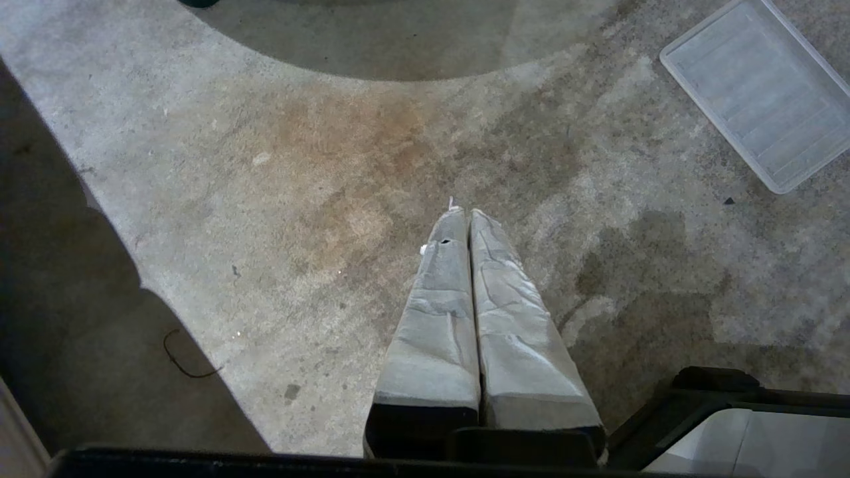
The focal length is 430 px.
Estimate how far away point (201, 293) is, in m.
0.607
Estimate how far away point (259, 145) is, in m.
0.633
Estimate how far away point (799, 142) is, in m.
0.604
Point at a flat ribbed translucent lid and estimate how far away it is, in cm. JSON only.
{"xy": [757, 93], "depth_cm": 61.5}
